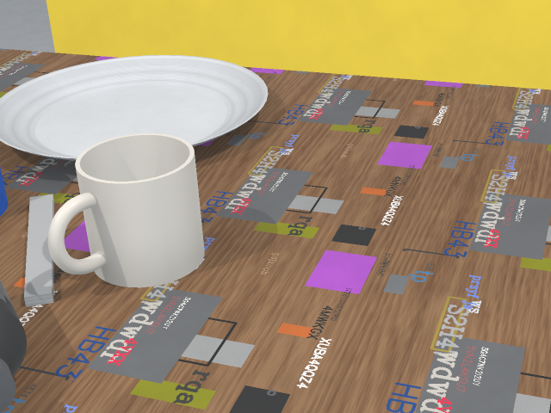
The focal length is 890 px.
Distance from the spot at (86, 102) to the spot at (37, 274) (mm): 320
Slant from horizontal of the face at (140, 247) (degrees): 90
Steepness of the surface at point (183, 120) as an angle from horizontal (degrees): 0
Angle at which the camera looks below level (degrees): 28
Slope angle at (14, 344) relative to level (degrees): 81
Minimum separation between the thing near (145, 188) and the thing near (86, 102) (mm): 83
